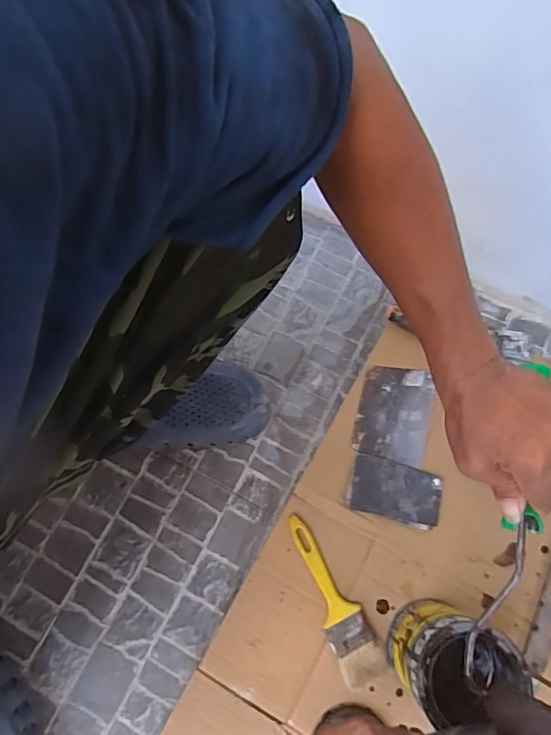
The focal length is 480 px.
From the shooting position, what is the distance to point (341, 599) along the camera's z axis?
1.924 ft

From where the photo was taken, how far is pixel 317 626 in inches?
22.84

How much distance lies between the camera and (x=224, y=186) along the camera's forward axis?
0.233m

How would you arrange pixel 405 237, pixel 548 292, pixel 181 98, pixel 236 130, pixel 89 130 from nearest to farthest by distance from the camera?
1. pixel 89 130
2. pixel 181 98
3. pixel 236 130
4. pixel 405 237
5. pixel 548 292

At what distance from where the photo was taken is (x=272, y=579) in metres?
0.604

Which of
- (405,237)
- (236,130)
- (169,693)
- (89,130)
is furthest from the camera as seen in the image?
(169,693)

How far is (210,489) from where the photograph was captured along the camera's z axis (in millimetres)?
638

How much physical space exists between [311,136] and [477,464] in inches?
10.60

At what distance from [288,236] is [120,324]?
0.370 ft

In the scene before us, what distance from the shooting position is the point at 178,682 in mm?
575

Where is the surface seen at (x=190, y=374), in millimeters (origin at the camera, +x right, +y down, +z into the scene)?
(-84, 7, 476)

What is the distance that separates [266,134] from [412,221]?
139mm

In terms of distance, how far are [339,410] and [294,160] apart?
0.461m

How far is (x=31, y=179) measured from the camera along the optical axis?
14.8 centimetres

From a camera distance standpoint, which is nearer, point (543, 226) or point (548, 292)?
point (543, 226)

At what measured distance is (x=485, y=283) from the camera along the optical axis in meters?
0.722

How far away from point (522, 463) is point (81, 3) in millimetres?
360

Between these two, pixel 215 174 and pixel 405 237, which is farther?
pixel 405 237

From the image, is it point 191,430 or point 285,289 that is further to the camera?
point 285,289

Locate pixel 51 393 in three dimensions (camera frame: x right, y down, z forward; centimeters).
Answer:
(-12.6, 1.4, 27.2)

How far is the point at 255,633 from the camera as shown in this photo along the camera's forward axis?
1.926 ft

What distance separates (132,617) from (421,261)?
538 millimetres

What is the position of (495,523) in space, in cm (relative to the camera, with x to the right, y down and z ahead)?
(28.8, 20.4, 63.3)
